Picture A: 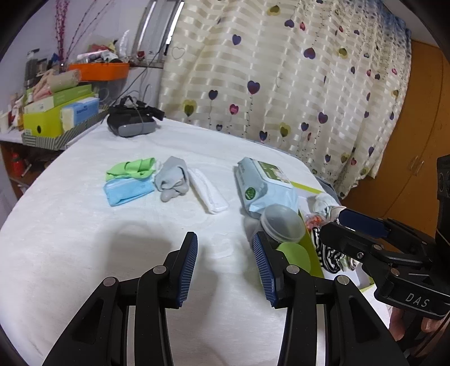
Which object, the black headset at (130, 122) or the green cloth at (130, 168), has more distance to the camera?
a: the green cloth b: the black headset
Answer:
b
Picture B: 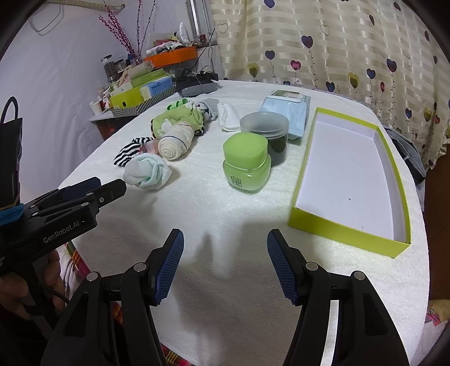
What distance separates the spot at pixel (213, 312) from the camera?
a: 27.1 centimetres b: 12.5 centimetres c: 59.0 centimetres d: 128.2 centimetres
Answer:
b
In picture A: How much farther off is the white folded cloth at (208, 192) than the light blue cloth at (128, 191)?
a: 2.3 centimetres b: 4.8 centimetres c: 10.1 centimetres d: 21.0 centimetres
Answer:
b
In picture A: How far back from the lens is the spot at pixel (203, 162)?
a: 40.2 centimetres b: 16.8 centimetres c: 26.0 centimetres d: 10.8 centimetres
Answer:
a
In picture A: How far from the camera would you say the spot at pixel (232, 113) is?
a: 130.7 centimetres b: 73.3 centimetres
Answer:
b
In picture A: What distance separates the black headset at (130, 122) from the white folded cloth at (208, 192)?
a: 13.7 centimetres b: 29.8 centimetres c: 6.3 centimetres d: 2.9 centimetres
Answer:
b
